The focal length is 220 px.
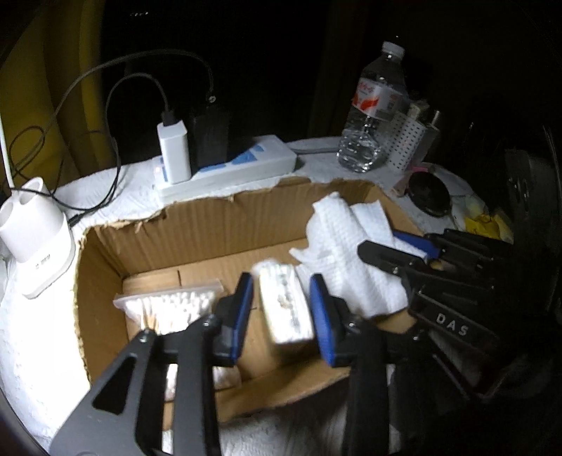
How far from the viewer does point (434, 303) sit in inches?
3.29

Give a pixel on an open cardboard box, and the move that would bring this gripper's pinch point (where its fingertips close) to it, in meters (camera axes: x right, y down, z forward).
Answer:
(197,232), offset (-0.063, -0.030, 0.026)

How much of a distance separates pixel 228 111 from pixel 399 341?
0.242 metres

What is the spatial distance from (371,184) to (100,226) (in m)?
0.243

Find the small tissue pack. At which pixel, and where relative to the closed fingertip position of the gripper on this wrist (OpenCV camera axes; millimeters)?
(286, 309), offset (4, 9, -24)

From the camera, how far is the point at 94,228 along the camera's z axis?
10.9cm

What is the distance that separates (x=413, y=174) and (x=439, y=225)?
0.099m

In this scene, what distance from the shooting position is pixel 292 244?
21.4cm

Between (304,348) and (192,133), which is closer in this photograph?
(304,348)

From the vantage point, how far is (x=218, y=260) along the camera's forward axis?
7.41 inches

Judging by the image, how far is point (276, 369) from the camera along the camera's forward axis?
0.139m

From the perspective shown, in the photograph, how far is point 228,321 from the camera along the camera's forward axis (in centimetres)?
7.9

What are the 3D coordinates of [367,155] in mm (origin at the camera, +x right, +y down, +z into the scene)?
(144, -115, 318)

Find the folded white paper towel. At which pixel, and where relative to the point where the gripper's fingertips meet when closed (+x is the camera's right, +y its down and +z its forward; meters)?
[344, 253], offset (0.052, -0.014, 0.033)

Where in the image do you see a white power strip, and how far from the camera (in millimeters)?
[228, 168], 246 millimeters

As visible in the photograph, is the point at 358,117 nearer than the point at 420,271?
No

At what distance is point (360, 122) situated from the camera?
280mm

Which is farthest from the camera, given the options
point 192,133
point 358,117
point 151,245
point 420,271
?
point 358,117

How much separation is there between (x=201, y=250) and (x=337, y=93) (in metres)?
0.907

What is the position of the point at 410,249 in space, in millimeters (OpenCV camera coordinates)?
(105, 19, 148)

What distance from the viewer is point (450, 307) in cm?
7.8
